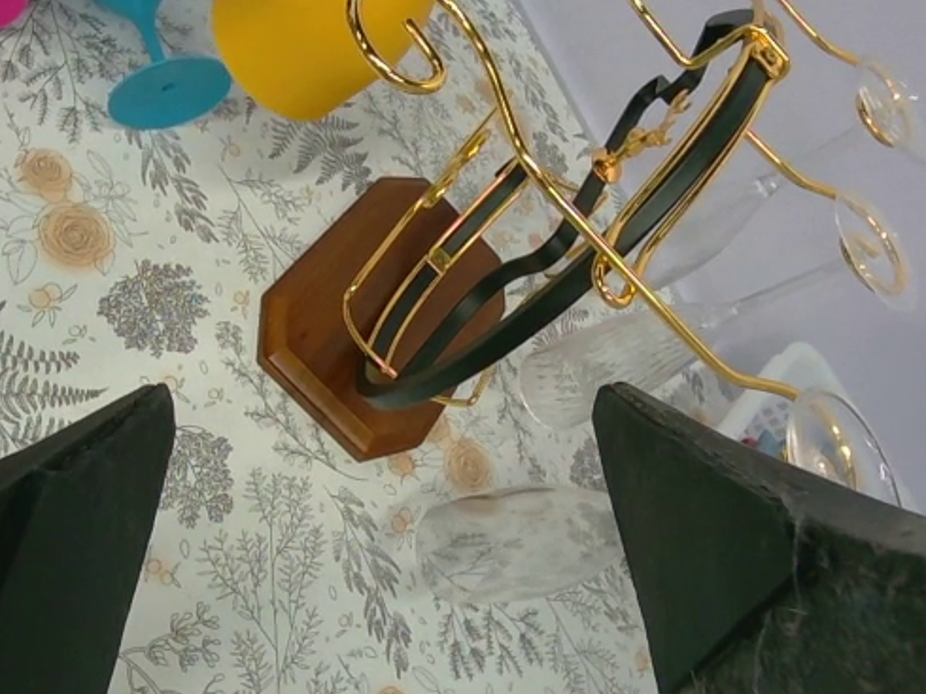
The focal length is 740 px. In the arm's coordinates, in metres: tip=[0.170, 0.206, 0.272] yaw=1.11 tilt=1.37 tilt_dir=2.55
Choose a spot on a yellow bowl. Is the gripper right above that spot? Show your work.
Yellow bowl: pixel (307, 17)
Going straight down, the gripper lands at: (91, 545)
Gap right in the image ≈ 0.019 m
Gap up in the image ≈ 0.206 m
Image right, in the arm's axes = (cos(yaw), sin(yaw)) = (cos(1.11), sin(1.11)) = (0.445, 0.896)
Image up, in the arm's axes = (-sin(yaw), cos(yaw)) = (-0.896, 0.445)
Move = gap right * image right + gap up * image up = 0.019 * (0.445, 0.896) + 0.206 * (-0.896, 0.445) = (-0.176, 0.109) m
New position = tip + move = (0.170, 0.206) + (-0.176, 0.109) = (-0.006, 0.315) m
Length of the move = sqrt((-0.176)^2 + 0.109^2) = 0.207 m
Lined up (within 0.02 m)? 0.207 >= 0.02, so no
